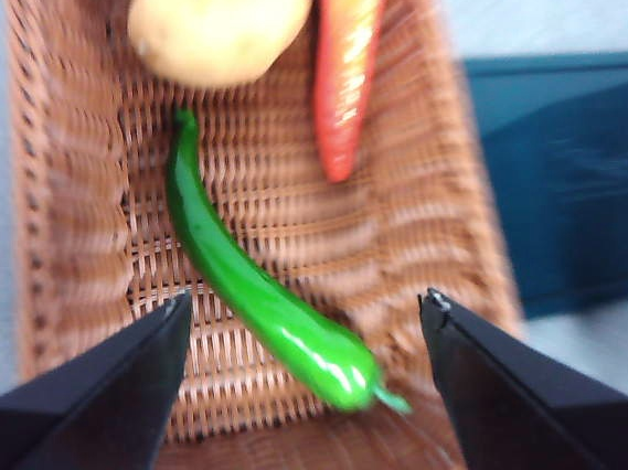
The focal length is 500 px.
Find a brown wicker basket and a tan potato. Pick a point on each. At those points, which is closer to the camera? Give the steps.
Brown wicker basket: at (360, 244), depth ≈ 26.7 cm
Tan potato: at (215, 11), depth ≈ 21.7 cm
Compare the depths: 21.7 < 26.7
Closer to the camera: tan potato
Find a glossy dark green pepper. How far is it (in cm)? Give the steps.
Position in the image: (326, 356)
Edges: (170, 158), (357, 408)
Size in pixels = √((357 − 170)² + (408 − 158)²) = 312 px
True size ≈ 14.3 cm
Distance = focal length × true size / size in pixels = 500 × 14.3 / 312 = 22.9 cm
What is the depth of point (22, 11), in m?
0.201
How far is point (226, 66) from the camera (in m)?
0.231
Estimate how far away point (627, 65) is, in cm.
35.4
